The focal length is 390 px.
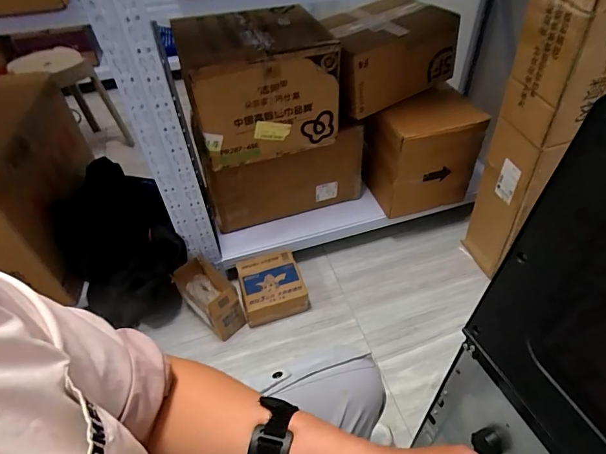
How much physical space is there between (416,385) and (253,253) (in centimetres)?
68.1

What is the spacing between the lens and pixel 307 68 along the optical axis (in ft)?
3.45

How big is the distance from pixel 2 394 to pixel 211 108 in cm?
95.1

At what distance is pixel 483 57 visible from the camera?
1.58m

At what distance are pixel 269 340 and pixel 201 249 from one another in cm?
36.5

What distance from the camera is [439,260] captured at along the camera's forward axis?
1.48 m

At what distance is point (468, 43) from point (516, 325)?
1492mm

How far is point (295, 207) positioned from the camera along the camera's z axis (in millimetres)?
1482

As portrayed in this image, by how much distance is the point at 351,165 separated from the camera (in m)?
1.36

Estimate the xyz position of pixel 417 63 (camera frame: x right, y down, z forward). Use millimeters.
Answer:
(347, -497, 1173)

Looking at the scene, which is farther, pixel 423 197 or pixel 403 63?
pixel 423 197

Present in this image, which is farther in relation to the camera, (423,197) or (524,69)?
(423,197)

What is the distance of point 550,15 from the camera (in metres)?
0.83

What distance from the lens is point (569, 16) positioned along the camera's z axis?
31.50 inches

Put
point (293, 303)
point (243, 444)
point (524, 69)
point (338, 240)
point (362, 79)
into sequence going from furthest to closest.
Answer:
point (338, 240) > point (293, 303) > point (362, 79) > point (524, 69) > point (243, 444)

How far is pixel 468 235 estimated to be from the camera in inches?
59.63

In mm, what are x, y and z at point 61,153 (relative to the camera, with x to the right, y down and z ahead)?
(-794, -242, 1357)

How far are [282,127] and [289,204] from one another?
396 millimetres

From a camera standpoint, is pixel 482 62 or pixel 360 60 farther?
pixel 482 62

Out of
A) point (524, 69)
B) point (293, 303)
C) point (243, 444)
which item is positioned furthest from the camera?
point (293, 303)

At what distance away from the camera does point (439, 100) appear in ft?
4.59

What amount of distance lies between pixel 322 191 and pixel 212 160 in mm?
459

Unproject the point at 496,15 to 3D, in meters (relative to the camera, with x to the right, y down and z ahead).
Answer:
(0.708, -0.771, 1.392)
